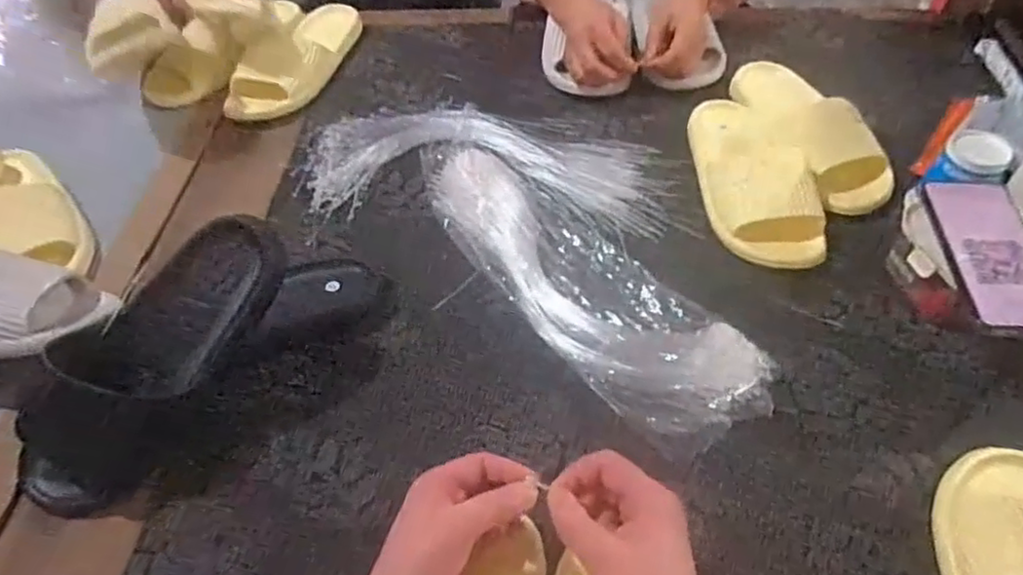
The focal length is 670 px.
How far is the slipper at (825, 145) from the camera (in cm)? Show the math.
Edge pixels: (758, 61), (881, 206)
Physical size parallel to the image plane ≈ 21.7 cm
Size in the image = √((881 - 758)² + (206 - 61)²) = 190 px
Depth = focal length · physical size / size in the image = 670 · 21.7 / 190 = 76.5 cm
